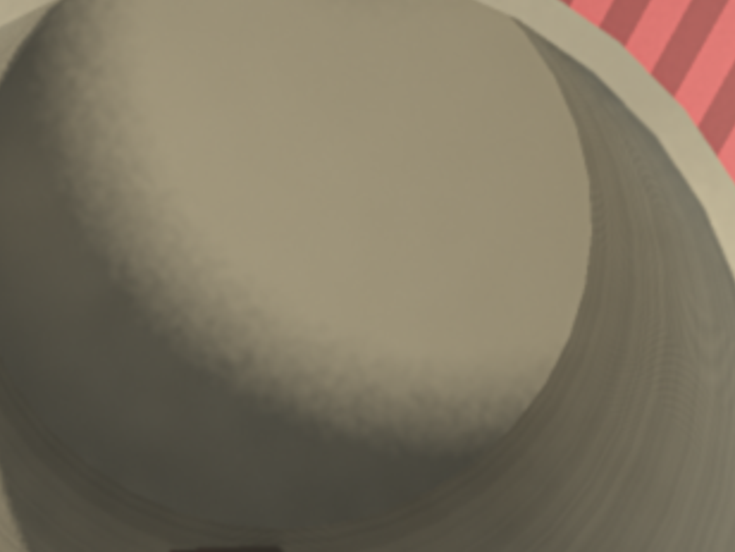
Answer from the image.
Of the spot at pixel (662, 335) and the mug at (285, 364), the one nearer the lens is the spot at pixel (662, 335).
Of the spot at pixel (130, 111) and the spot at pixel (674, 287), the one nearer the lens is the spot at pixel (674, 287).
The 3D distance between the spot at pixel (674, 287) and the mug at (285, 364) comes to 7.3 cm.
